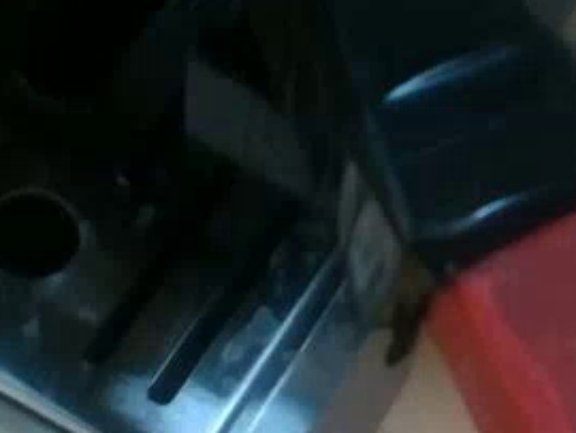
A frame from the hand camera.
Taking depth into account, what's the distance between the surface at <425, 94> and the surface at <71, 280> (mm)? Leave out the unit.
139
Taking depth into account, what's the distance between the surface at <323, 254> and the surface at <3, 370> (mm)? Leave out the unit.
66
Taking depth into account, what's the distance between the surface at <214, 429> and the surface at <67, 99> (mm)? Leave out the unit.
77
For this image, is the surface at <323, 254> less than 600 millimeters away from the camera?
Yes.
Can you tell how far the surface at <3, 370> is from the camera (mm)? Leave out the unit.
255
